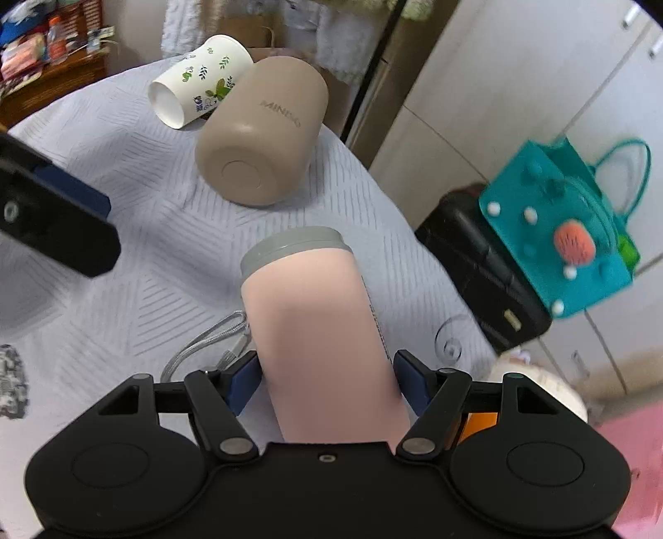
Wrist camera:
Operator: I need to know if the surface at x=435, y=385 is closer than 16 cm to the camera. Answer in JSON.
Robot: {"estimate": true}
Operator: How far is the pink cup from where the picture was taken, in cm? Answer in JSON.
Robot: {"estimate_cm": 11.5}
Operator: What distance is the surface at x=362, y=422 from the camera at, in cm? Answer in JSON.
Robot: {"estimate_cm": 10.7}
